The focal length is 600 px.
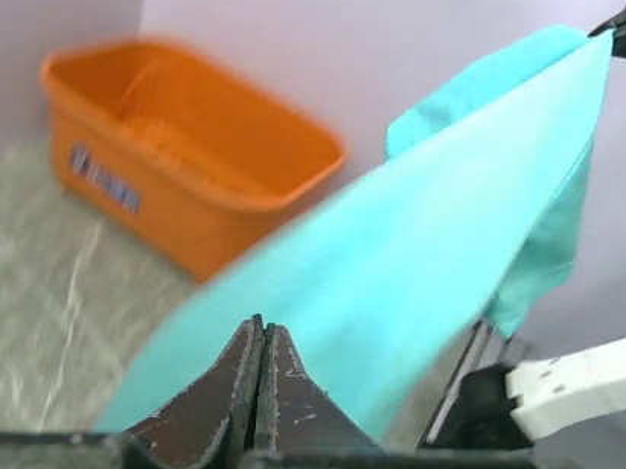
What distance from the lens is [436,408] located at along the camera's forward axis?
75.4 centimetres

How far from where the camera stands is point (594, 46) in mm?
281

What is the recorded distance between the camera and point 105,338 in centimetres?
66.7

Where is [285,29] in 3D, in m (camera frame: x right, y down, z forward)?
(-0.040, -0.294, 0.871)

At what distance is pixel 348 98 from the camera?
874mm

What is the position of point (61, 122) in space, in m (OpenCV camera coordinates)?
(-0.319, -0.142, 0.749)

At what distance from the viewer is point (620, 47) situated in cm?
29.1

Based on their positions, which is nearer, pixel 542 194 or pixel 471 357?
pixel 542 194

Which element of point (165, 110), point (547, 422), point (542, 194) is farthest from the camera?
point (165, 110)

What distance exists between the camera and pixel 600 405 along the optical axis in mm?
549

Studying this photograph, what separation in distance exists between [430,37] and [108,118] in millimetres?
495

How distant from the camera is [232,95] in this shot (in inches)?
36.33

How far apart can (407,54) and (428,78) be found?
0.043m

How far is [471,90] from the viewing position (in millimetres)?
324

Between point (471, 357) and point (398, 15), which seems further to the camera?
point (471, 357)

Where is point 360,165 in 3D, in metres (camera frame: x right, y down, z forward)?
(0.070, -0.104, 0.910)

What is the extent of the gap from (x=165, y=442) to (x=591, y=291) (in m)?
0.862

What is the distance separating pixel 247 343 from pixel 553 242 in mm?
225

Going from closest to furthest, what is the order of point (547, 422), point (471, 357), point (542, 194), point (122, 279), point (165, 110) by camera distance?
point (542, 194) < point (547, 422) < point (122, 279) < point (471, 357) < point (165, 110)

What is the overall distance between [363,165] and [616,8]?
374 mm

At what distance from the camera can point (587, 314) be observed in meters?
0.851

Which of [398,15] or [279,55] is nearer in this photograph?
[398,15]

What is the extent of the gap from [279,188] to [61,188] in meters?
0.322
